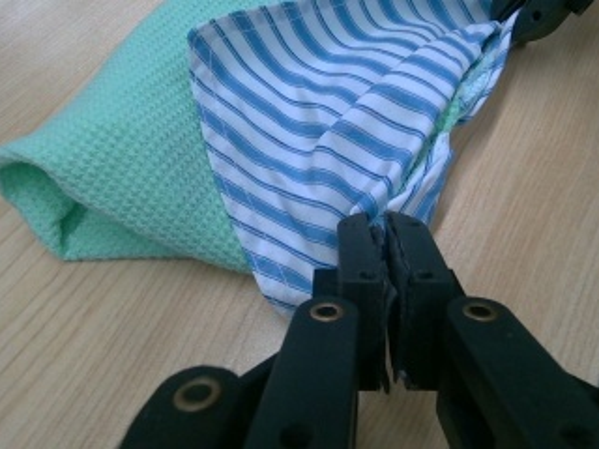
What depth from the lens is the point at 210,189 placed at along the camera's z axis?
0.428 feet

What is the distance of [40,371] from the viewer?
0.402 feet

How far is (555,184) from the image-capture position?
12.6 cm

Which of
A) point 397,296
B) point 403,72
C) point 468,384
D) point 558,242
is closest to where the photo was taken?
point 468,384

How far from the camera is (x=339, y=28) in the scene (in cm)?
16.1

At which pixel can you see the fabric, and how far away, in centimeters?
(332,122), 14.0 centimeters

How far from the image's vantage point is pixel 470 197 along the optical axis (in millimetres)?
129

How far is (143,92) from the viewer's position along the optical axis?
131 millimetres

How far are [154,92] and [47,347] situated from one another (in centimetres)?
8.3

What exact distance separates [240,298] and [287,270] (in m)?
0.030

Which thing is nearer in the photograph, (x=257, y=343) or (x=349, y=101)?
(x=257, y=343)

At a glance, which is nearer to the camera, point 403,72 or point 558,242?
point 558,242

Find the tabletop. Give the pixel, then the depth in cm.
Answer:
[596,188], 12.4 cm

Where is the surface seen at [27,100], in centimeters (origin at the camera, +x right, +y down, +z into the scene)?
(-11.2, -5.2, 17.8)

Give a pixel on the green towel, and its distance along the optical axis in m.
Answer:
(98, 158), 0.120 m

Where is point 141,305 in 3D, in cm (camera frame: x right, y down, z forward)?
(-4.8, 2.5, 12.8)

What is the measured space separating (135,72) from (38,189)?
4.8cm

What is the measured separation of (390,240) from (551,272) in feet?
0.187

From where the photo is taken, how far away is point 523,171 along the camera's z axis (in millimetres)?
130

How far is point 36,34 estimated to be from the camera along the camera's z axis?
0.198 metres
